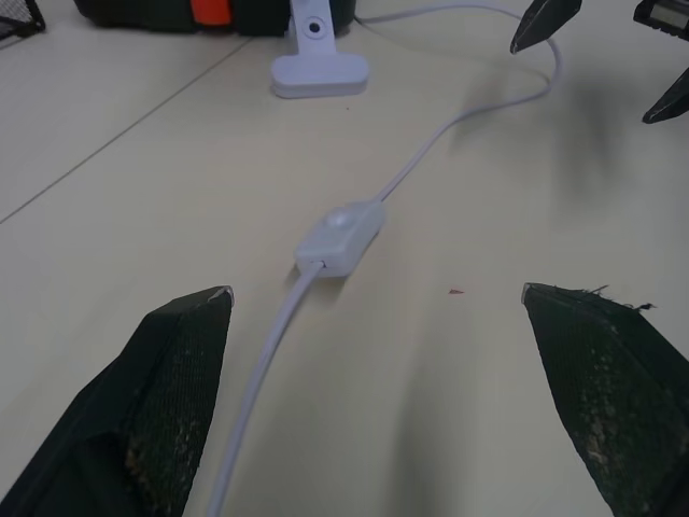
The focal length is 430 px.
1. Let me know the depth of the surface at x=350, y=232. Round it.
7 inches.
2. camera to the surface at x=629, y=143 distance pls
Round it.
11 inches.
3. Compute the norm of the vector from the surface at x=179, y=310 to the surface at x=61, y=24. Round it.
17 inches.
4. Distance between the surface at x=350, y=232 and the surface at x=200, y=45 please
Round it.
11 inches.
